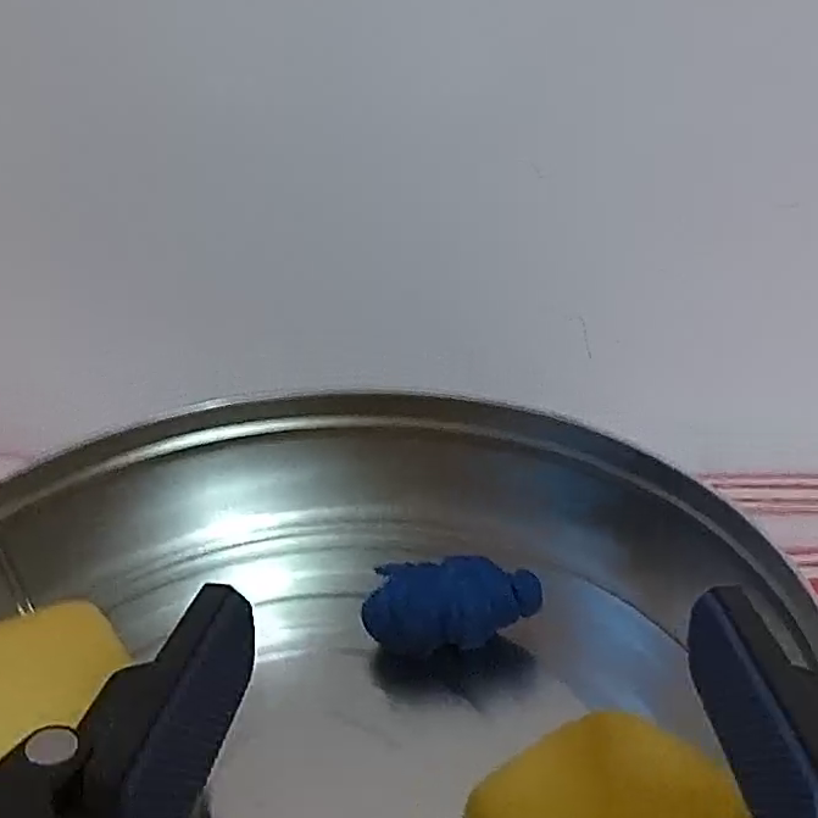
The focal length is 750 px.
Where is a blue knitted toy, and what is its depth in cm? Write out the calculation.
Position in the image: (455, 608)
Endpoints: (361, 618), (543, 595)
Span in the image = sqrt((543 - 361)**2 + (618 - 595)**2) = 183 px
True span ~ 5.8 cm
Depth = focal length * true span / span in the image = 750 * 5.8 / 183 = 23.8 cm
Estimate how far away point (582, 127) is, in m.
0.29
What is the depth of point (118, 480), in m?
0.25
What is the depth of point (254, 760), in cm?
20.8
